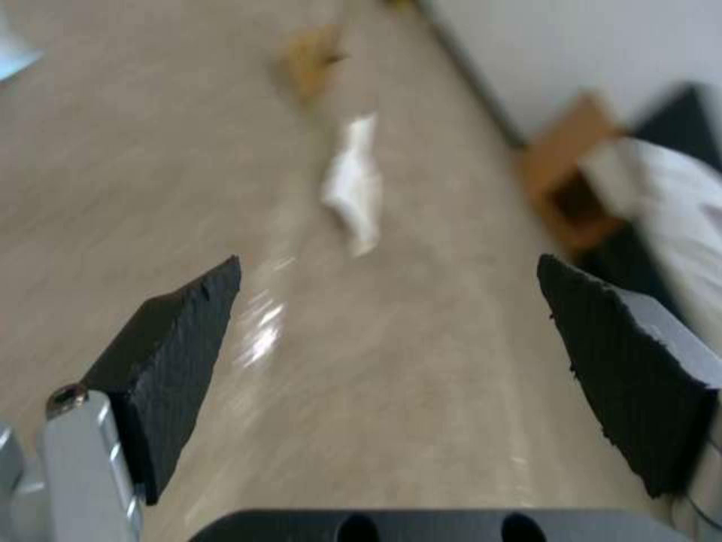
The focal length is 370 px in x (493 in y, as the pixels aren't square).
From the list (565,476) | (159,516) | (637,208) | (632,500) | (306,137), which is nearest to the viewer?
(159,516)

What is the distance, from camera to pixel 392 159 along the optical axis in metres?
0.88

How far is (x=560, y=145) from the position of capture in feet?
5.82

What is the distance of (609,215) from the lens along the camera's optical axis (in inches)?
71.11

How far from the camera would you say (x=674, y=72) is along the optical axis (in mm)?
1917

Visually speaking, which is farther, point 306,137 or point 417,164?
point 417,164

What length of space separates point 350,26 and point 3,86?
33.80 inches

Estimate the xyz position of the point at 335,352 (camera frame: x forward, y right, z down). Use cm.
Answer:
(49.4, -3.6, 8.3)

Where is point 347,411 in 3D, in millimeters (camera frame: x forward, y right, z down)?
(467, -19, 135)

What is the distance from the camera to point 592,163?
1.65 m

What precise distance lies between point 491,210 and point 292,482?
1.11 m

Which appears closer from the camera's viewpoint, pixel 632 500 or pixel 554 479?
pixel 554 479

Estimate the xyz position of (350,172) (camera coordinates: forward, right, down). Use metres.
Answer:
(0.654, -0.021, -0.132)

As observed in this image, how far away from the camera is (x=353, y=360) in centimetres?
51.3

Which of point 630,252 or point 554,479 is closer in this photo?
point 554,479

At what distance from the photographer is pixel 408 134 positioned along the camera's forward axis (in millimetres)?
1017

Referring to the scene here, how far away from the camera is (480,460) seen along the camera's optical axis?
2.075 feet

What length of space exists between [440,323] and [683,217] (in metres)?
1.64

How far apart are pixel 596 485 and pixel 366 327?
32.10 inches

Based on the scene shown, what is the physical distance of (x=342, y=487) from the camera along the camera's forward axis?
1.366ft

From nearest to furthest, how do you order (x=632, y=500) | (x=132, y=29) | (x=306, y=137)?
(x=132, y=29), (x=306, y=137), (x=632, y=500)

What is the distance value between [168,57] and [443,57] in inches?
59.90

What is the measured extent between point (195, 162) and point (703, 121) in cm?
258.2
